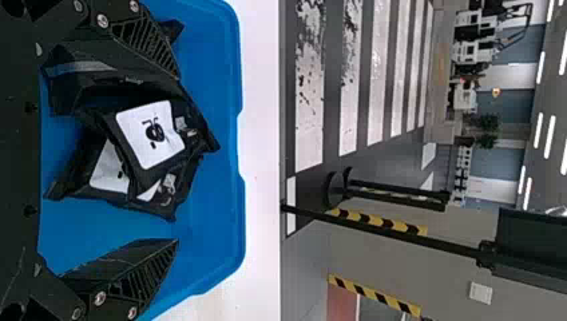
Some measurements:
range to the top pouch at column 150, row 135: 0.28 meters
range to the spot at column 550, row 296: 1.77 meters
range to the spot at column 316, row 155: 2.27 meters
range to the spot at column 282, row 150: 1.88 meters
range to the spot at column 96, row 213: 0.29 meters
range to the spot at column 468, row 138: 10.83 meters
Distance (the spot at column 207, row 131, the top pouch at column 150, row 135): 0.08 meters
the spot at column 96, row 213 to the spot at column 550, row 296 dist: 2.48 meters
